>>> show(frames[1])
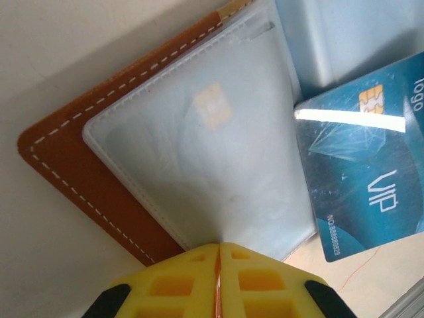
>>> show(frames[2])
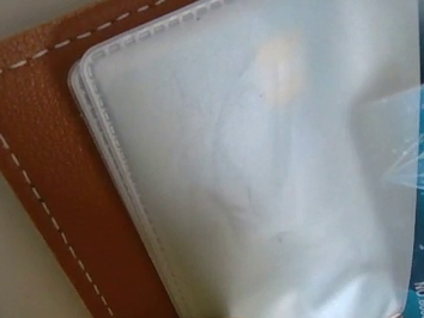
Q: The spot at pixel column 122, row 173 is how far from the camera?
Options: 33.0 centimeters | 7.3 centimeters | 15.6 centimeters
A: 7.3 centimeters
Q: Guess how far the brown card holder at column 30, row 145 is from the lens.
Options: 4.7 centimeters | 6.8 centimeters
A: 6.8 centimeters
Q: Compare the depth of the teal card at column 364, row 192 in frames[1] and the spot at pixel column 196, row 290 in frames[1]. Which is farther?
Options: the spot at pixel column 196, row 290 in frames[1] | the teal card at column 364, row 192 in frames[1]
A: the teal card at column 364, row 192 in frames[1]
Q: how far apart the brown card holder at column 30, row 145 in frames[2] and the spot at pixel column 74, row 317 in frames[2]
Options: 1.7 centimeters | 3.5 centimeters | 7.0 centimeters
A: 3.5 centimeters
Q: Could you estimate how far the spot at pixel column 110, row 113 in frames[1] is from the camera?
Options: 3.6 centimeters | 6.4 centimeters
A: 6.4 centimeters
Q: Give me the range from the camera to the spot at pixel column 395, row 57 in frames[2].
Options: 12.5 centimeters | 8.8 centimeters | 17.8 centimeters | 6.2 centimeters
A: 8.8 centimeters
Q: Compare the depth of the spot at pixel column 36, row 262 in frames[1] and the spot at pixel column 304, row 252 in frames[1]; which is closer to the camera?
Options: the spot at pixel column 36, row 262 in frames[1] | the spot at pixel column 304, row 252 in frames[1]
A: the spot at pixel column 36, row 262 in frames[1]
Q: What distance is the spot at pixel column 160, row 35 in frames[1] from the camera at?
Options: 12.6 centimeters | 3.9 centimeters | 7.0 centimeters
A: 7.0 centimeters
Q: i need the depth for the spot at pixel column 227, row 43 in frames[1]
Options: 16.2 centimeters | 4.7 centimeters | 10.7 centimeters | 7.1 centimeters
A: 7.1 centimeters
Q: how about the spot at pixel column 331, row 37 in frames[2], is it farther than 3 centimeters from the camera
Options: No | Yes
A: Yes
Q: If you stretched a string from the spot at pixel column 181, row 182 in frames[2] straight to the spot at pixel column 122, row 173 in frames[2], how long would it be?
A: 1.0 centimeters
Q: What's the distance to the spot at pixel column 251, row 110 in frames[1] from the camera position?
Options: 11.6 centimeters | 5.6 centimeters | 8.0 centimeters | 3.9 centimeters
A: 8.0 centimeters
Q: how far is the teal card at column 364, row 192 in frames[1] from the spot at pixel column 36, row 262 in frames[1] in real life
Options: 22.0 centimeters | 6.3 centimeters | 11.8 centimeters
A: 11.8 centimeters
